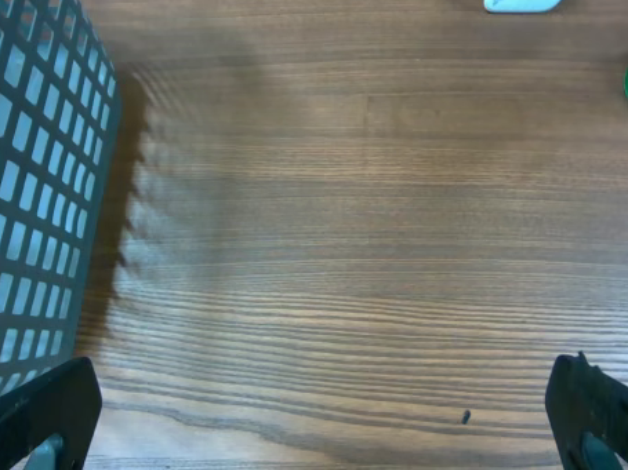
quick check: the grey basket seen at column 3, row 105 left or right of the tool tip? Left.
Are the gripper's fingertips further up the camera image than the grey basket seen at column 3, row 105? No.
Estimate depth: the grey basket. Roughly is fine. 0.28 m.
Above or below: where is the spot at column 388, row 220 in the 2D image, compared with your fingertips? Above.
